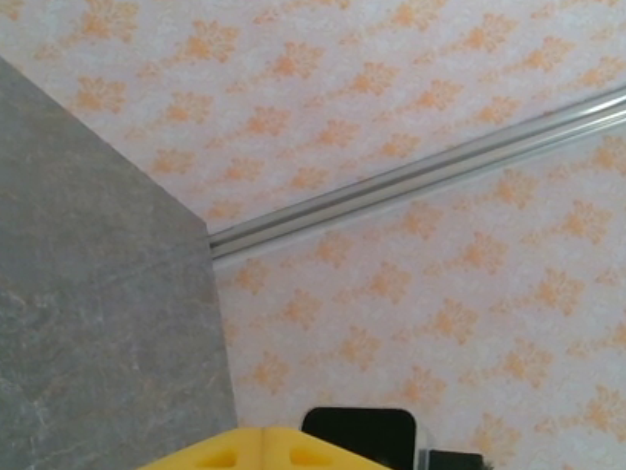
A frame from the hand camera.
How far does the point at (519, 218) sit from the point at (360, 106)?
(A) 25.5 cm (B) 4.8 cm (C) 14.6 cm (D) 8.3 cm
(A) 25.5 cm
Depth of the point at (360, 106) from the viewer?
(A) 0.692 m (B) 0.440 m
(A) 0.692 m
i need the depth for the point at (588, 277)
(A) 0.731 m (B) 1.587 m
(A) 0.731 m
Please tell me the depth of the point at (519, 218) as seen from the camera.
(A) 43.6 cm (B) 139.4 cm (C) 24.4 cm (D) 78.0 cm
(D) 78.0 cm
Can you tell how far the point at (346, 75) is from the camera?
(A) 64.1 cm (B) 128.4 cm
(A) 64.1 cm
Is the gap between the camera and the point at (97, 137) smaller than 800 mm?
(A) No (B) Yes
(B) Yes
